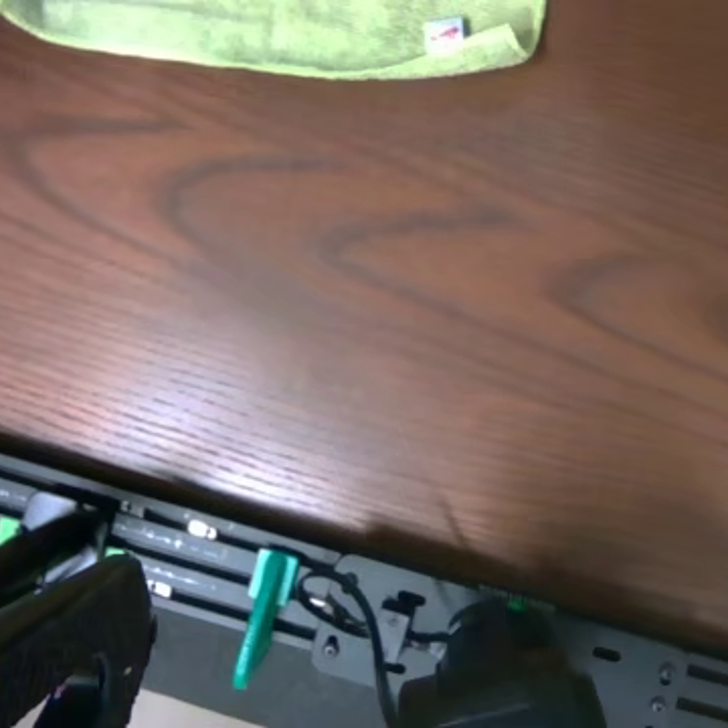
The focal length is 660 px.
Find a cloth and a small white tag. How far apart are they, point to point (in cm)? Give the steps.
Cloth: pixel (326, 39), depth: about 36.6 cm
Small white tag: pixel (451, 37), depth: about 36.1 cm
Gap across the image: about 7.0 cm
Depth gap = 36.6 - 36.1 = 0.5 cm
Distance = sqrt(gap across the image^2 + depth gap^2) = sqrt(7.0^2 + 0.5^2) = 7.0 cm
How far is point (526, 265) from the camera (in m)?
0.376
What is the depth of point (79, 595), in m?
0.079
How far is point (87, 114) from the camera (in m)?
0.372
